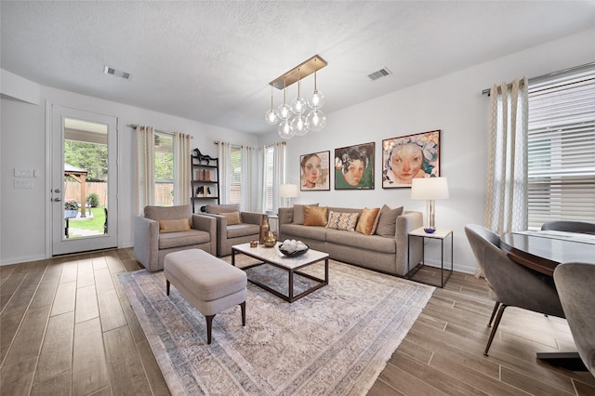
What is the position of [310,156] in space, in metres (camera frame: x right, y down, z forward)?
(0.28, -0.92, 4.88)

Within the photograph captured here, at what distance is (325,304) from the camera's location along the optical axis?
2080mm

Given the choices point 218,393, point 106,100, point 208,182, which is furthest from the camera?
point 208,182

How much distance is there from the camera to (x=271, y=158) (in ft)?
19.3

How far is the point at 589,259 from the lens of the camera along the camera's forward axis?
1.08 metres

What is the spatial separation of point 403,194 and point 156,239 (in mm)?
3661

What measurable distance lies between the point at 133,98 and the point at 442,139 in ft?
16.5

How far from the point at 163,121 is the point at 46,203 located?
2.31 m

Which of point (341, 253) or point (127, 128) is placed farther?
point (127, 128)

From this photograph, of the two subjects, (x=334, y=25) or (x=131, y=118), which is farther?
(x=131, y=118)

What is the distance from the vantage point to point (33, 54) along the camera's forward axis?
2609mm

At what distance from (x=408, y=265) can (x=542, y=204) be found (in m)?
1.59

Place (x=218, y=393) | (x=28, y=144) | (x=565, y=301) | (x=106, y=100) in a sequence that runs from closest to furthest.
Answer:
(x=565, y=301) → (x=218, y=393) → (x=28, y=144) → (x=106, y=100)

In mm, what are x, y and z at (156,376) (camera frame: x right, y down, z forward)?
(-810, 1023, 1266)

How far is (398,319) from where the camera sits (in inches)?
72.7

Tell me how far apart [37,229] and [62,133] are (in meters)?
1.56

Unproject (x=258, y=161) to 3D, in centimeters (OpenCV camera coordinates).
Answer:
(-108, -102, 614)

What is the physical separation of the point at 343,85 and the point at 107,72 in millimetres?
3318

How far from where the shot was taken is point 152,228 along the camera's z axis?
2871 millimetres

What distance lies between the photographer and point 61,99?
11.7ft

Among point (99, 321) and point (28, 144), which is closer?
point (99, 321)

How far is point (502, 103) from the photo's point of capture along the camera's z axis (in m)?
2.63

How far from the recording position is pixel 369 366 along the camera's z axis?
4.41ft
